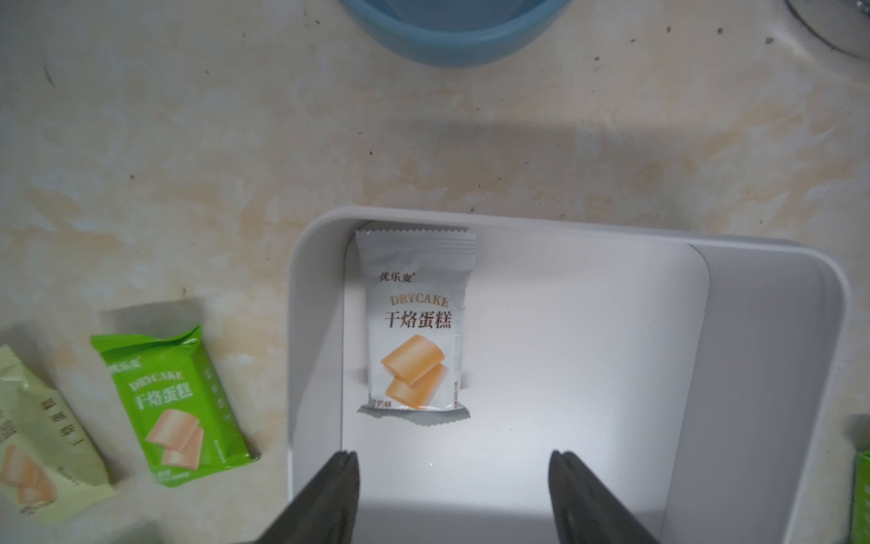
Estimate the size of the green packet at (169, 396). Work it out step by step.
Real span ≈ 7.3 cm
Edge pixels: (146, 335), (200, 477)
Apparent span = √((200 − 146)² + (477 − 335)²) = 152 px
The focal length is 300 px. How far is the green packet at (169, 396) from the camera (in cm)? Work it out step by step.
Distance from the camera = focal length × real span ÷ apparent span = 300 × 7.3 ÷ 152 = 14.4 cm
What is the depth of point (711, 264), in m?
0.145
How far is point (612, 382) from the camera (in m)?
0.155
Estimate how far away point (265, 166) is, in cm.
14.2
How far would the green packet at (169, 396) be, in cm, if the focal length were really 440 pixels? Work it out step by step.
Distance from the camera = focal length × real span ÷ apparent span = 440 × 7.3 ÷ 152 = 21.1 cm
